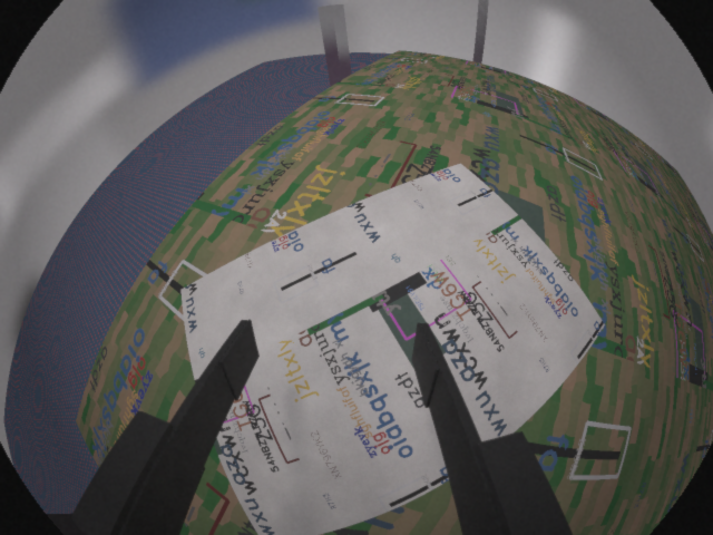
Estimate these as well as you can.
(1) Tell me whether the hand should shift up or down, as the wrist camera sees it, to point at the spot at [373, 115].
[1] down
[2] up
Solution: 2
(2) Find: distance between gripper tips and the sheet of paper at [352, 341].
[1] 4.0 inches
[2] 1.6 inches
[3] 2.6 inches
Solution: 2
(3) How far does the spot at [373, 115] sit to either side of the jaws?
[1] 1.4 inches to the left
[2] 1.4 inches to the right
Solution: 2
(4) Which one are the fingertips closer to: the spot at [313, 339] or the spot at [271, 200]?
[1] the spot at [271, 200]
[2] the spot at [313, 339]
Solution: 2
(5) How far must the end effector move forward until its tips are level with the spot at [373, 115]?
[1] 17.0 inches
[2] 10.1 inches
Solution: 2
